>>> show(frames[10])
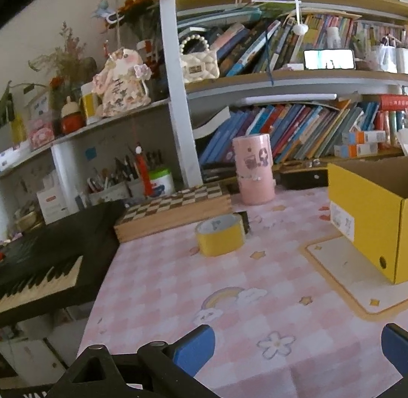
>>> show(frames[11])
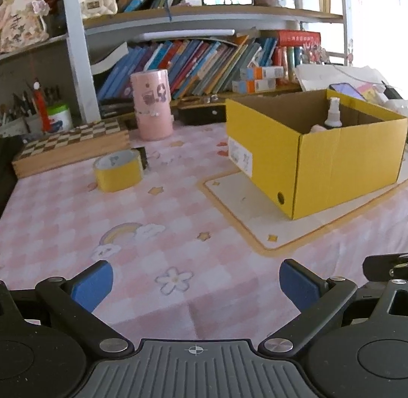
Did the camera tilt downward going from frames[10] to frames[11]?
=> yes
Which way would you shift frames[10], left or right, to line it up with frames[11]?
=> left
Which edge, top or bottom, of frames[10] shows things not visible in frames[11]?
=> top
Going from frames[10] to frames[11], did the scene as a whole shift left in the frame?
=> yes
